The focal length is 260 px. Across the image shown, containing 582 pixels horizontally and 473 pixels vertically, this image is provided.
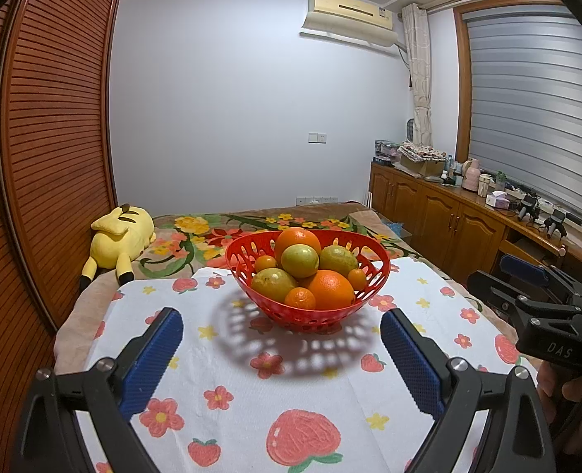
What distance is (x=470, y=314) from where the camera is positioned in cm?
37.8

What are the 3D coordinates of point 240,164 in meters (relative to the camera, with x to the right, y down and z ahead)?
(-0.425, -0.602, 2.053)

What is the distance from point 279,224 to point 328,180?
1.106 metres

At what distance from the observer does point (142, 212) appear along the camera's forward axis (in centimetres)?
105.5

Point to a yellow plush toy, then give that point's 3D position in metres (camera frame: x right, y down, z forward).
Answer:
(119, 241), at (-0.649, 0.019, 0.809)

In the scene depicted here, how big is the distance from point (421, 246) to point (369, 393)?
1.745m

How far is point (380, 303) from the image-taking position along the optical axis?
1.380ft

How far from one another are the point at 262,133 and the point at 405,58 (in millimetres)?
1699

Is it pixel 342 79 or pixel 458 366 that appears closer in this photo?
pixel 458 366

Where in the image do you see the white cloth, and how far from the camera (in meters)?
(243, 399), 0.245 meters

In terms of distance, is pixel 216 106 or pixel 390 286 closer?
pixel 390 286

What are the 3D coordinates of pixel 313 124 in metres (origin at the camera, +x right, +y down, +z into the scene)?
(0.199, -0.968, 2.056)

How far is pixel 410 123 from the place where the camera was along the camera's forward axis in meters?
2.148

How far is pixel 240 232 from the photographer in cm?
129.4

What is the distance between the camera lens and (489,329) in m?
0.336

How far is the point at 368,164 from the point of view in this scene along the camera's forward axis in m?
2.339

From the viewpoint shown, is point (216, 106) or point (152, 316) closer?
point (152, 316)

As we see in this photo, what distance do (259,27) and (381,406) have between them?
2.372 metres

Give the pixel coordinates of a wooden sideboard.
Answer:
(450, 221)

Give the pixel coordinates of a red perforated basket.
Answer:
(378, 272)

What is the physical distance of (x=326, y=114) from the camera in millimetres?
2040
